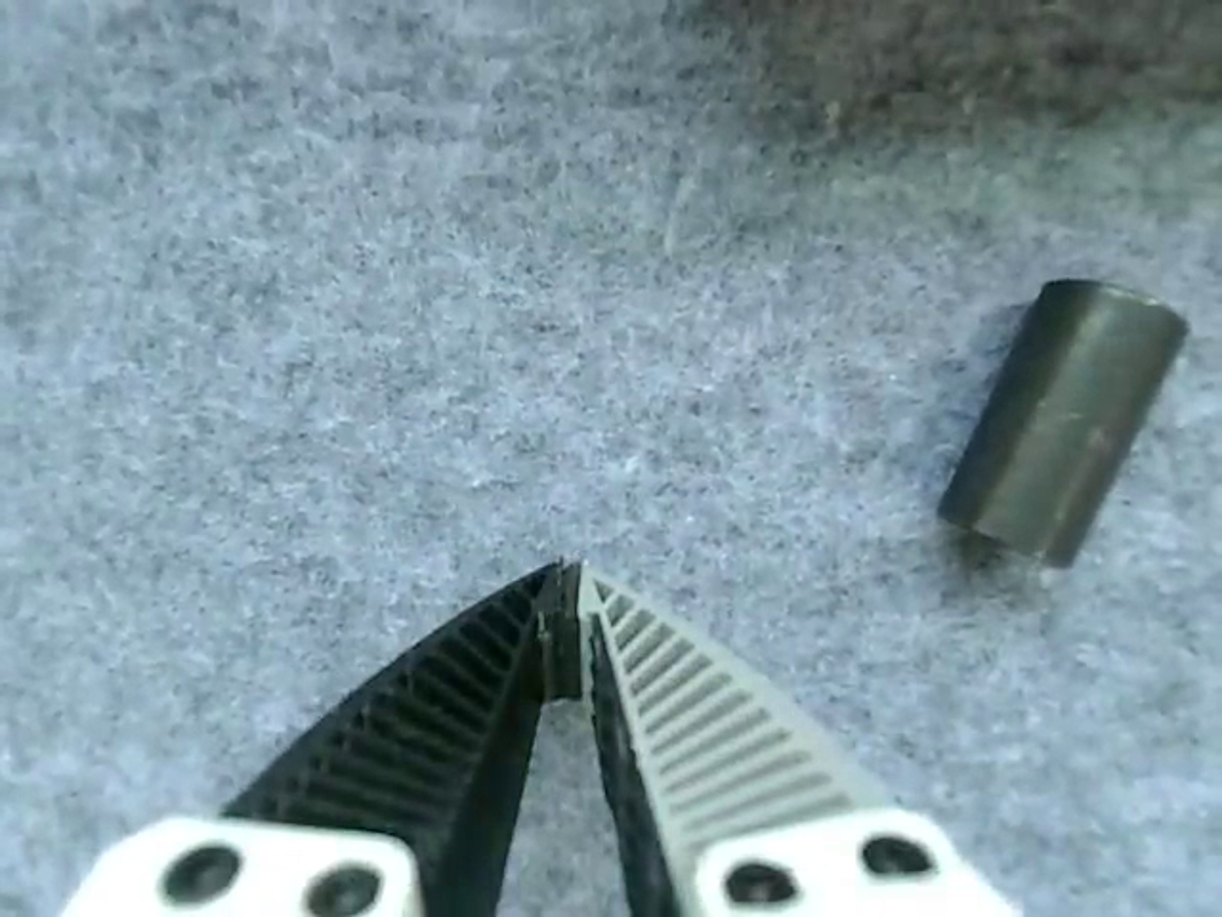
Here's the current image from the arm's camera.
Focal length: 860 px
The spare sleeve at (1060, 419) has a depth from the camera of 10.2 cm.
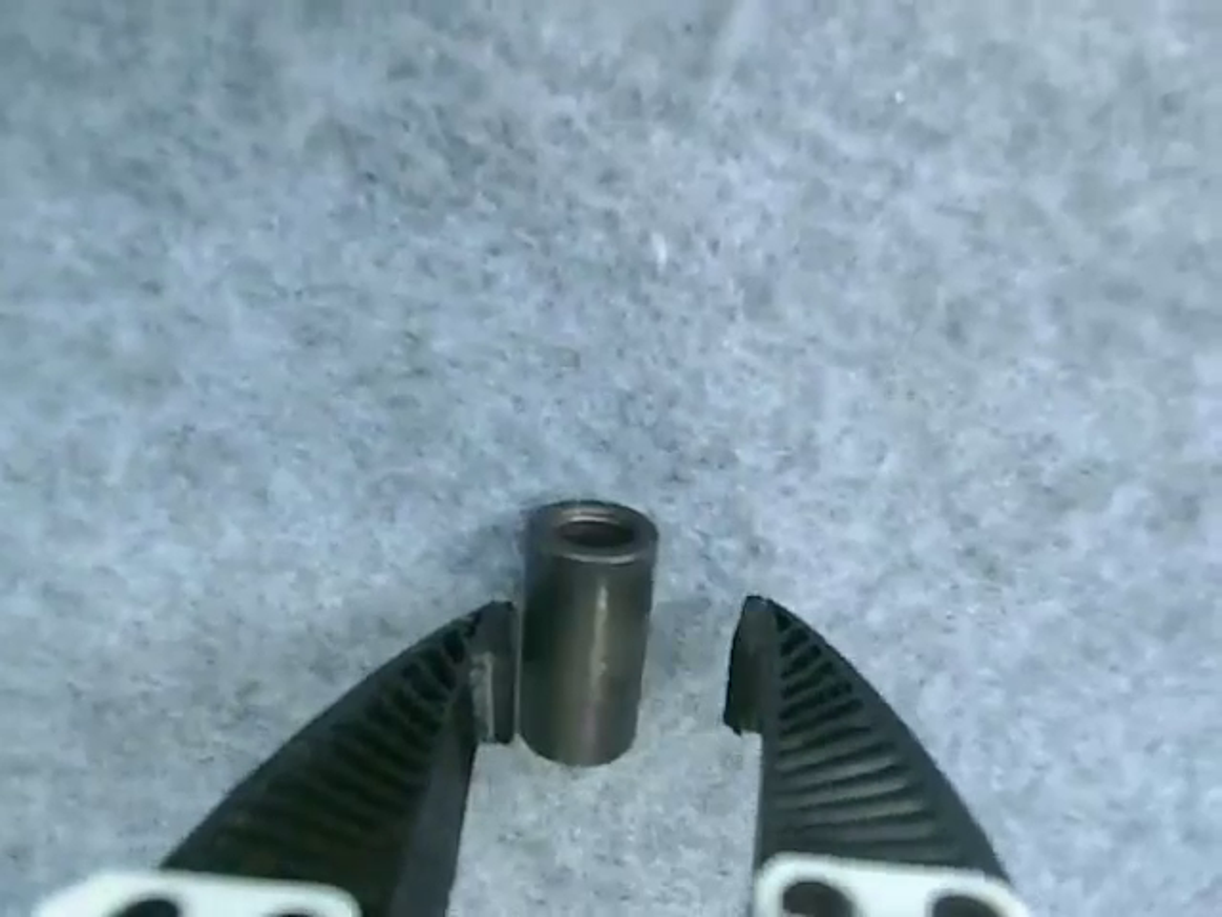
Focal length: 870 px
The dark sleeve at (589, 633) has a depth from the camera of 10.6 cm.
